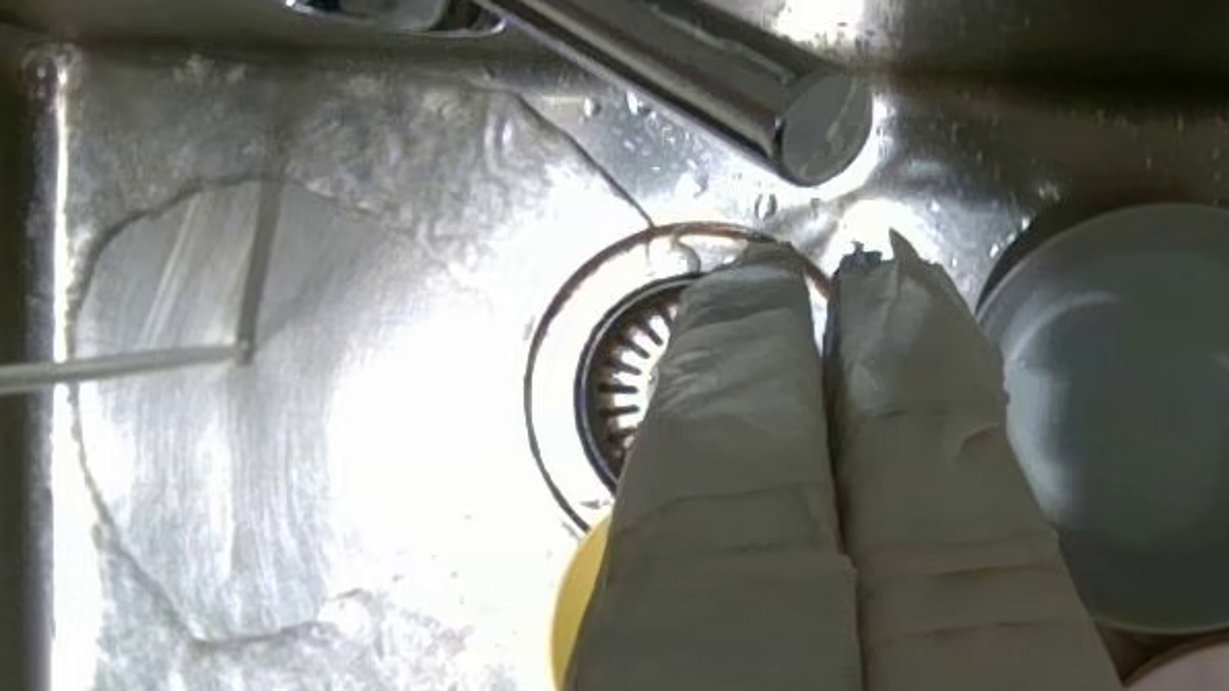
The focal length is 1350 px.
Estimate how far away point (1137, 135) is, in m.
0.39
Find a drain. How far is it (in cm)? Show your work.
Pixel: (599, 345)
Endpoints: (540, 469), (691, 226)
Size in pixels = √((691 − 540)² + (469 − 226)²) = 286 px
Real size ≈ 9.3 cm
Depth = focal length × real size / size in pixels = 1350 × 9.3 / 286 = 43.9 cm
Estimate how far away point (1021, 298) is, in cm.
37.4
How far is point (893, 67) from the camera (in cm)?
38.1
